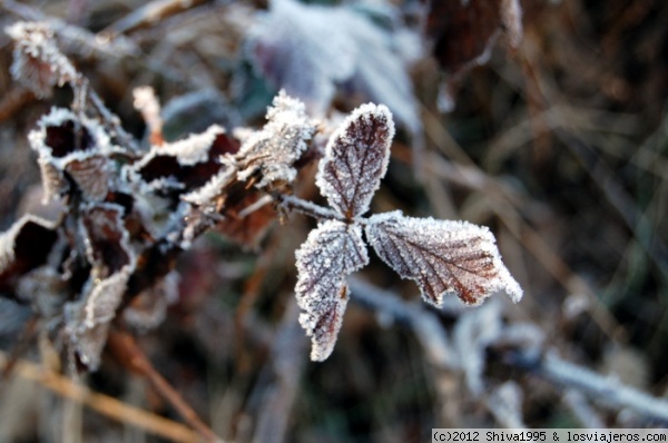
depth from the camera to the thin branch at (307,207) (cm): 23.6
